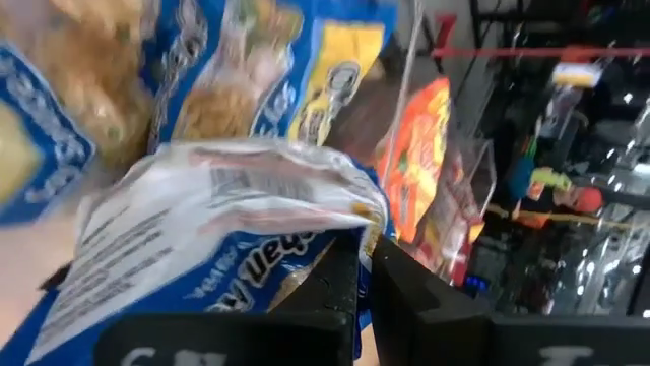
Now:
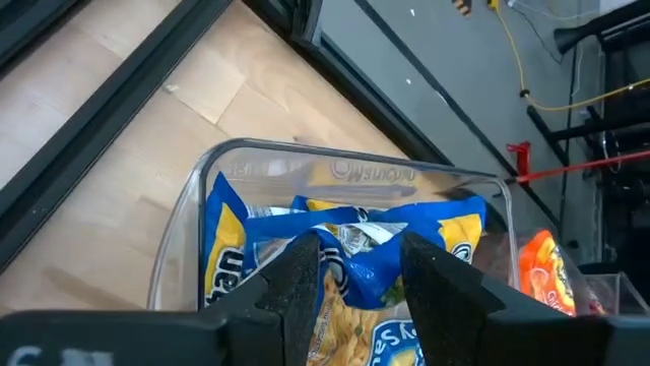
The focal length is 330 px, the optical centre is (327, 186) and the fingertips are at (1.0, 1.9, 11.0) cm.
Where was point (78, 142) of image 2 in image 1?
out of view
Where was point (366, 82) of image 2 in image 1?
out of view
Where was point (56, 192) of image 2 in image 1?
out of view
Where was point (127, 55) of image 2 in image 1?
out of view
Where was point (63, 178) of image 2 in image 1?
out of view
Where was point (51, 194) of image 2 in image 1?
out of view
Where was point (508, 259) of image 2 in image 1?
[395, 103]
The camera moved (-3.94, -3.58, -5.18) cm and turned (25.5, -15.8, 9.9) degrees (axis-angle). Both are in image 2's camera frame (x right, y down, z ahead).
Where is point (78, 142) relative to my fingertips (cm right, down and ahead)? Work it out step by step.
Same point in image 1: out of view, so can't triangulate
Depth ≈ 17.6 cm
Right of the camera ≈ -13.5 cm
Down from the camera ≈ -2.4 cm
From the fingertips = (right, down, depth) - fingertips = (-13.5, -2.4, 17.6) - (1.0, 1.9, 11.0) = (-14.5, -4.3, 6.6) cm
Between the fingers? no
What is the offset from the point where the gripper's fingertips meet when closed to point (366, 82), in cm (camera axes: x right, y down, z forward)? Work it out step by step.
Same point in image 1: out of view, so can't triangulate
Depth ≈ 30.5 cm
Right of the camera = (x - centre x) · depth / focal length = (366 - 327) · 30.5 / 330 = 3.6 cm
Down from the camera = (y - centre y) · depth / focal length = (82 - 186) · 30.5 / 330 = -9.6 cm
From the fingertips = (right, down, depth) - fingertips = (3.6, -9.6, 30.5) - (1.0, 1.9, 11.0) = (2.6, -11.5, 19.5) cm
Between the fingers? no
